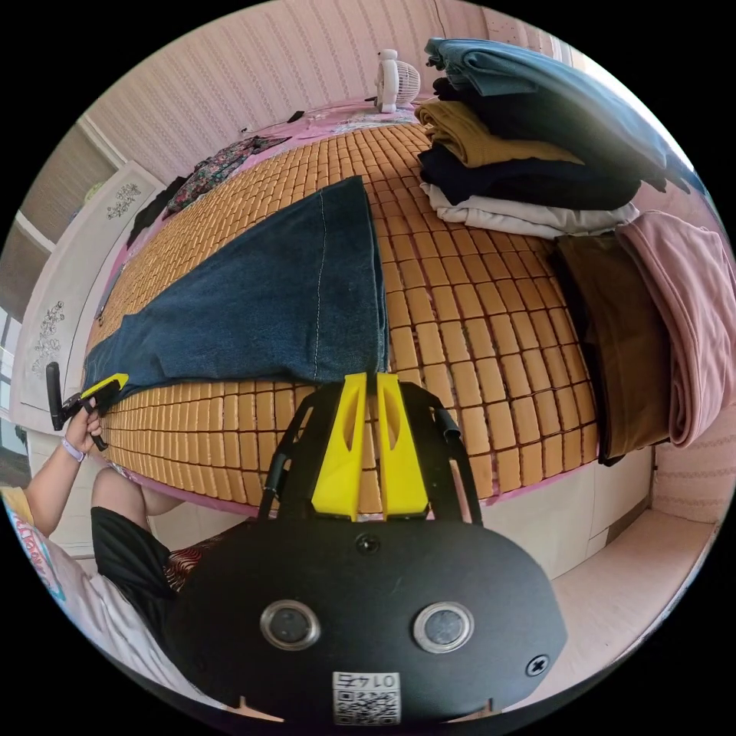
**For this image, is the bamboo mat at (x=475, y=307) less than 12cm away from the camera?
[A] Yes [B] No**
[B] No

